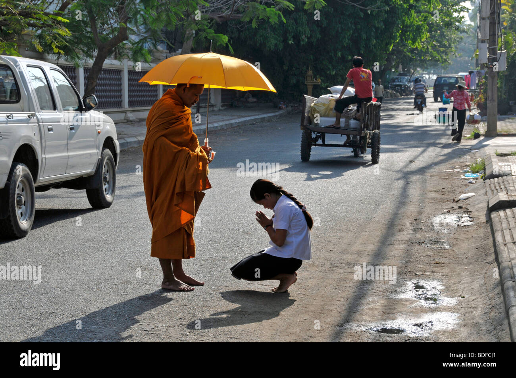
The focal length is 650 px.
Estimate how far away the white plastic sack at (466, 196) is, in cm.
975.8
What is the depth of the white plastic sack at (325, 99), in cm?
1412.5
